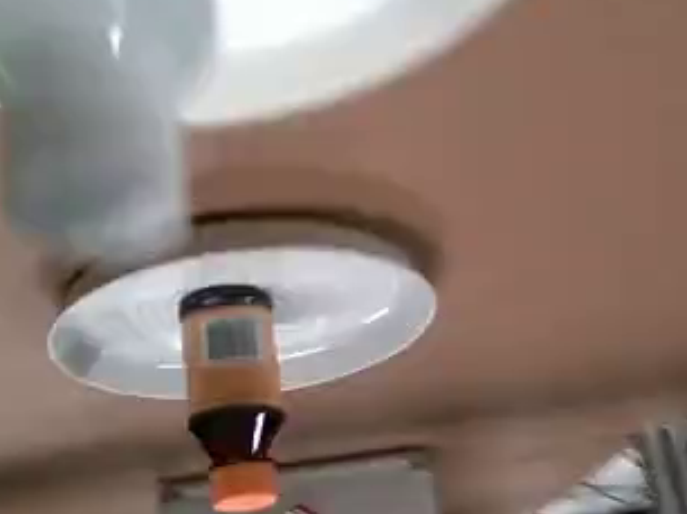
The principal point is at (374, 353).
[request] Compute the position of the brown bottle relative to the camera in cm. Axis convention: x right, y down, z forward.
[reply] -6.7, -1.3, 39.7
